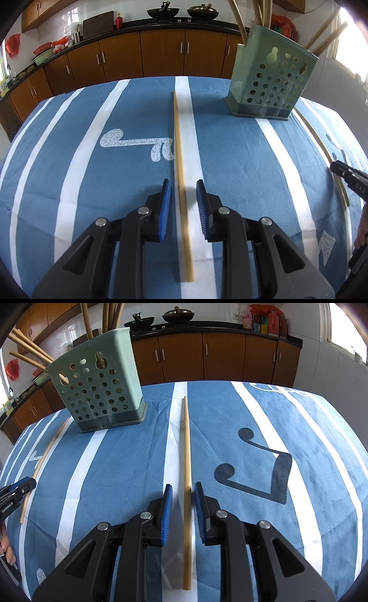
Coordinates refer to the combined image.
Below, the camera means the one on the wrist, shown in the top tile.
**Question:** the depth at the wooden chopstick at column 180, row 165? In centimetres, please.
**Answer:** I'd say 14.2 centimetres.

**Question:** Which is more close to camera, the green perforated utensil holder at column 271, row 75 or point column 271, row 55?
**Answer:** That's point column 271, row 55.

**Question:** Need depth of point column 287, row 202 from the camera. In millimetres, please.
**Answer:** Roughly 115 millimetres.

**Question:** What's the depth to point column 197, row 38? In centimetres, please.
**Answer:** Estimated at 89.9 centimetres.

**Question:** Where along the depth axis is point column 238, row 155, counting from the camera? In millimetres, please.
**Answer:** About 153 millimetres from the camera.

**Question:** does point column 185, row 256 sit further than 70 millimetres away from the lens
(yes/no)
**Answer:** yes

